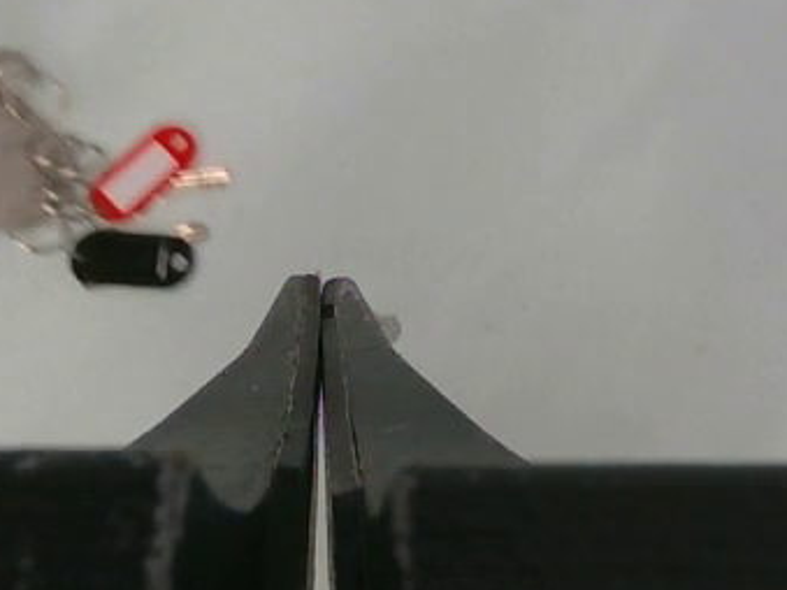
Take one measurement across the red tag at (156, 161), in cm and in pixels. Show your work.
Real size ≈ 4.9 cm
Opposite edges: (97, 214), (189, 132)
Apparent size = √((189 - 97)² + (214 - 132)²) = 123 px
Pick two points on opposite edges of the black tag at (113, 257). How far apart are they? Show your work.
Real size ≈ 4.8 cm
Opposite edges: (70, 256), (193, 261)
Apparent size = √((193 - 70)² + (261 - 256)²) = 123 px
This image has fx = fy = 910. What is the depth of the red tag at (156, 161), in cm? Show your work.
Distance = focal length × real size / apparent size = 910 × 4.9 / 123 = 36.3 cm
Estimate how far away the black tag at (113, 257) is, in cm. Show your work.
Distance = focal length × real size / apparent size = 910 × 4.8 / 123 = 35.5 cm
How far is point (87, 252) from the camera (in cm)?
35.3
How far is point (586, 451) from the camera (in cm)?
31.7
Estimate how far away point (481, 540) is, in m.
0.033
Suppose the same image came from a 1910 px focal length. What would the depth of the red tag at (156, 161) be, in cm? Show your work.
Distance = focal length × real size / apparent size = 1910 × 4.9 / 123 = 76.1 cm
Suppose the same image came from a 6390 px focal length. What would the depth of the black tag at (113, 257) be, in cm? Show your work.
Distance = focal length × real size / apparent size = 6390 × 4.8 / 123 = 249.4 cm
